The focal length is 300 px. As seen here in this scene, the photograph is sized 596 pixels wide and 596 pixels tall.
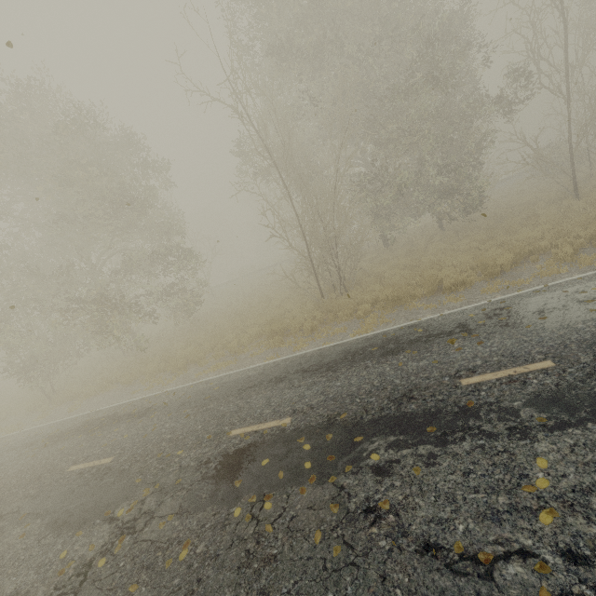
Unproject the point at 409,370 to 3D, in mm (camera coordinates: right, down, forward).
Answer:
(2449, 1588, 6559)

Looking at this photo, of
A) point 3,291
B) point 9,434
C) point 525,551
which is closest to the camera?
point 525,551

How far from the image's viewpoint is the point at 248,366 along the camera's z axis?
10883 millimetres

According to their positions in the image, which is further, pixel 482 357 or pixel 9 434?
pixel 9 434

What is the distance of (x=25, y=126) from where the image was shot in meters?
15.5

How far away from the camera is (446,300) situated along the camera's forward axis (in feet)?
33.0

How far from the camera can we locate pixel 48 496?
709cm

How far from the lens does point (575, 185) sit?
51.1ft

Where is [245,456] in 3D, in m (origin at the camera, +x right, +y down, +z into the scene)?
(-1.03, 3.11, 5.84)

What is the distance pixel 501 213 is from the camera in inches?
766

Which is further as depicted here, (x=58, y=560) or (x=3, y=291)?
(x=3, y=291)

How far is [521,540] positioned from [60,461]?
36.0 ft

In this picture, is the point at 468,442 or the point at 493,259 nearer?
the point at 468,442

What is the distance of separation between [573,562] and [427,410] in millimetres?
2482

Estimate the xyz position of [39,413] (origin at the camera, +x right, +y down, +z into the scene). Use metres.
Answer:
(-13.31, 5.97, 15.34)

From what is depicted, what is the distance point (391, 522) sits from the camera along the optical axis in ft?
12.2

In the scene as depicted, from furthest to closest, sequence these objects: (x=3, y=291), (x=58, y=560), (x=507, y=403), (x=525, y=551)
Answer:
(x=3, y=291) → (x=58, y=560) → (x=507, y=403) → (x=525, y=551)

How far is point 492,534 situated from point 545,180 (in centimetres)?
3165

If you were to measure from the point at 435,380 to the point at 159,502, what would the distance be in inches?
225

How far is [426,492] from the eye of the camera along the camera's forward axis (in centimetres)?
391

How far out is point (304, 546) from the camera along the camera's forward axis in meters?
3.86

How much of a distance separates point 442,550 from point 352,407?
287 centimetres
